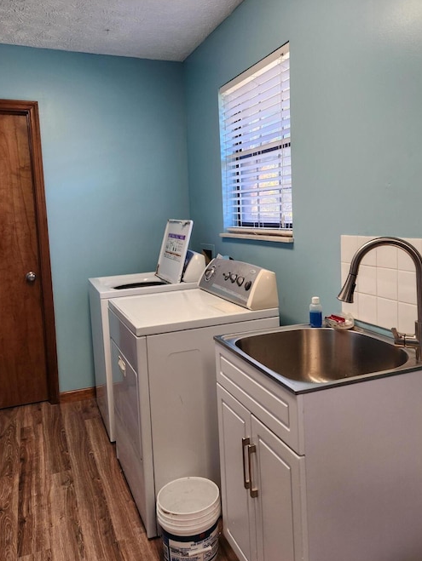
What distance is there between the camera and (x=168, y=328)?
1946 mm

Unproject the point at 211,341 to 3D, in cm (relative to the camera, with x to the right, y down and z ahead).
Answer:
(0, 27, 204)

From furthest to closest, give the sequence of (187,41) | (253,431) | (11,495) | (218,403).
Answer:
1. (187,41)
2. (11,495)
3. (218,403)
4. (253,431)

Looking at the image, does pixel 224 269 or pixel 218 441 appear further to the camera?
pixel 224 269

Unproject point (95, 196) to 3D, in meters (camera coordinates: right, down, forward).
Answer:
(-0.85, -0.62, 3.41)

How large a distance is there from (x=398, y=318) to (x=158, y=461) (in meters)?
1.15

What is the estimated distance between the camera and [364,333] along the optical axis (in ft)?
5.54

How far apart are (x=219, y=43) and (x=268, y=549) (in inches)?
105

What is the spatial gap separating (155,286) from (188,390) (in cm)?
98

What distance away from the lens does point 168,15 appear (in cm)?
263

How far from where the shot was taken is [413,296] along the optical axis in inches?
58.8

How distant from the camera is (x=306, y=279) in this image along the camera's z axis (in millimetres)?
2120

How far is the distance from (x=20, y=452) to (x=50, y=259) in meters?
1.28

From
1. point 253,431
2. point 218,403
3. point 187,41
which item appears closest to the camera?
point 253,431

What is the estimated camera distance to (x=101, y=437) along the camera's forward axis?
2930 millimetres

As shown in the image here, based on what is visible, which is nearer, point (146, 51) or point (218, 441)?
point (218, 441)

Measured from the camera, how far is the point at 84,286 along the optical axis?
346cm

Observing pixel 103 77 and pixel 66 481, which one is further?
pixel 103 77

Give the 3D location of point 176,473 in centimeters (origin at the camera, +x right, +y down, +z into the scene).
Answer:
(-14, 83, 204)

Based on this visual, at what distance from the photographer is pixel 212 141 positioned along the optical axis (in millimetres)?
3055

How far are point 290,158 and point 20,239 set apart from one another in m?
2.09

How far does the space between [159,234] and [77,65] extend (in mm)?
1332

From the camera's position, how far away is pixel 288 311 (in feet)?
7.54
